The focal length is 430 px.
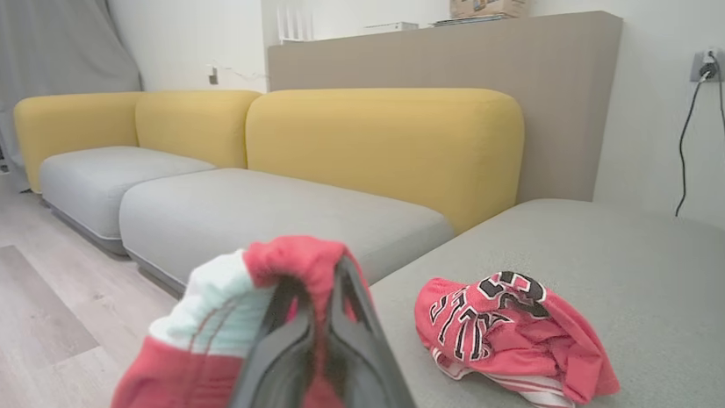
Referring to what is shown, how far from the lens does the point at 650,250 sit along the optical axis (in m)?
0.943

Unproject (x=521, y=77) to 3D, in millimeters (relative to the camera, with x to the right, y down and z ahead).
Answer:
(505, -404, 1412)

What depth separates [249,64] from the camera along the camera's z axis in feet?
7.641

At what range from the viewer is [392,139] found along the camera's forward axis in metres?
1.424

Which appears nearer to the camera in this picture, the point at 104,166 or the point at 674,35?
the point at 674,35

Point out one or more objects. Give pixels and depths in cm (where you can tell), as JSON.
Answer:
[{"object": "seat", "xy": [634, 283], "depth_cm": 78.1}, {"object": "bunched fabric", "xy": [185, 406]}]

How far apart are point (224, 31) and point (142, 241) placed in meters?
1.459

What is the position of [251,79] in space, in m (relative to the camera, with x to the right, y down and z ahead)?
(-0.618, -0.691, 2.345)

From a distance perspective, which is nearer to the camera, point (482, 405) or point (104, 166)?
point (482, 405)

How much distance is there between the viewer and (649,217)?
118.3 cm

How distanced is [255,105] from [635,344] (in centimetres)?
172.5

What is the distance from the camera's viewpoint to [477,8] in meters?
1.627

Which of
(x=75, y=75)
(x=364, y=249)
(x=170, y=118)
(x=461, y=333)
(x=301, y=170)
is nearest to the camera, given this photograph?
(x=461, y=333)

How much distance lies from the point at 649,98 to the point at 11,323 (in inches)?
85.10

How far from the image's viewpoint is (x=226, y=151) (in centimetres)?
203.6

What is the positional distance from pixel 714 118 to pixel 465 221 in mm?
786

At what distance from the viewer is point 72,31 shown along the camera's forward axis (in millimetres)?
2972

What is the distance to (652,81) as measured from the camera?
138.7 cm
